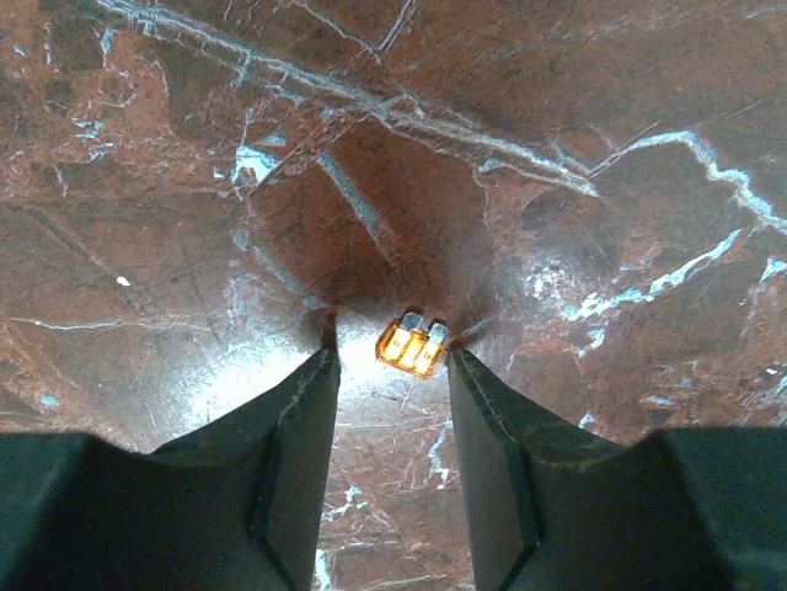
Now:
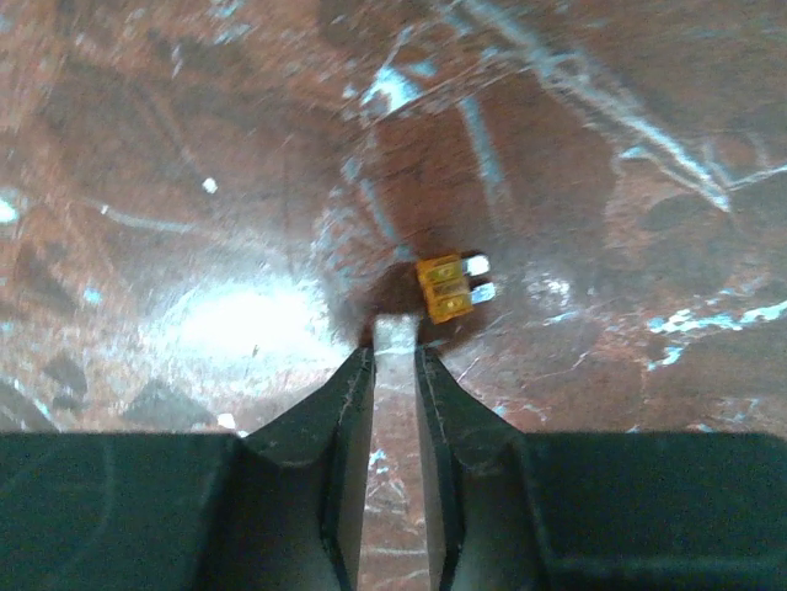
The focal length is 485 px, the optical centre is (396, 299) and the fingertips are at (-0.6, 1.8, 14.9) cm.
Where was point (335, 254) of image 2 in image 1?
[251, 316]
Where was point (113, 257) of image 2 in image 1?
[57, 363]
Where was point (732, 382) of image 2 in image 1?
[664, 350]
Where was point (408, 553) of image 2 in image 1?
[415, 580]
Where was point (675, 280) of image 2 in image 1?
[573, 268]
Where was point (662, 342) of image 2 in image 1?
[583, 328]
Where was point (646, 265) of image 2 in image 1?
[540, 261]
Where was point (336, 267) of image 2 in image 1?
[256, 327]
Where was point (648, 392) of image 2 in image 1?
[588, 377]
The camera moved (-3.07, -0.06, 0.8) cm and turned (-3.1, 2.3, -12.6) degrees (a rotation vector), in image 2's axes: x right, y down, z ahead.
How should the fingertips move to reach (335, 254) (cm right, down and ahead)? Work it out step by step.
Same point in image 1: (251, 316)
Lens distortion: small
Corrected for the turn = (251, 316) rotated by (3.1, -2.3, 12.6) degrees = (232, 255)
Disparity in x = 232 − 335 = -103 px
Pixels from centre = 232 − 396 = -164 px
Depth = (focal length × move right − pixels from centre × move ahead) / disparity = (485 × (-3.07) − (-164) × 0.8) / (-103) = (-1488.95 − (-131.2)) / (-103) = -1357.75 / (-103) = 13.2 cm
Right of the camera = (x − centre x) × depth / focal length = (335 − 396) × 13.2 / 485 = -1.7 cm
Down from the camera = (y − centre y) × depth / focal length = (254 − 299) × 13.2 / 485 = -1.2 cm
From the fingertips = (right, down, depth) − fingertips = (-1.7, -1.2, 13.2) − (-0.6, 1.8, 14.9) = (-1.1, -3.0, -1.7) cm
Between the fingers? no
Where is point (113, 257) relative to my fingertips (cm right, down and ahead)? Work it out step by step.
Same point in image 1: (57, 363)
Lens distortion: small
Corrected for the turn = (57, 363) rotated by (3.1, -2.3, 12.6) degrees = (25, 259)
Disparity in x = 25 − 113 = -88 px
Pixels from centre = 25 − 396 = -371 px
Depth = (focal length × move right − pixels from centre × move ahead) / disparity = (485 × (-3.07) − (-371) × 0.8) / (-88) = (-1488.95 − (-296.8)) / (-88) = -1192.15 / (-88) = 13.5 cm
Right of the camera = (x − centre x) × depth / focal length = (113 − 396) × 13.5 / 485 = -7.9 cm
Down from the camera = (y − centre y) × depth / focal length = (257 − 299) × 13.5 / 485 = -1.2 cm
From the fingertips = (right, down, depth) − fingertips = (-7.9, -1.2, 13.5) − (-0.6, 1.8, 14.9) = (-7.3, -3.0, -1.4) cm
Between the fingers? no
